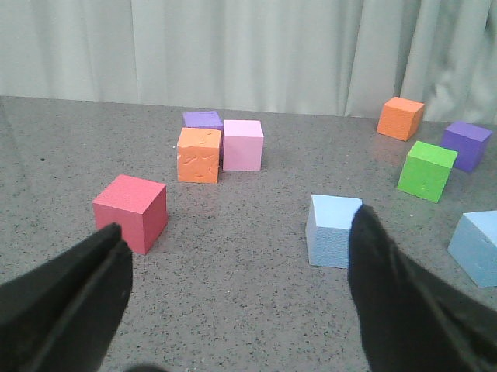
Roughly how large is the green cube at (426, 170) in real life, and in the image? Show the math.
Physical span ~ 8.1 cm
Edge pixels: (418, 196), (435, 146)
Span in the image = sqrt((435 - 418)**2 + (196 - 146)**2) = 53 px
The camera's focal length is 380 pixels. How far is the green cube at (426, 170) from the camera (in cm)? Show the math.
Depth = focal length * physical span / span in the image = 380 * 8.1 / 53 = 58.1 cm
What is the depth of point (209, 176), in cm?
56.6
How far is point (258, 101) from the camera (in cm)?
81.1
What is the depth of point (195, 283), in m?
0.408
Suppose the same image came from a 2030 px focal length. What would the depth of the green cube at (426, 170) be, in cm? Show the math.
Depth = focal length * physical span / span in the image = 2030 * 8.1 / 53 = 310.2 cm
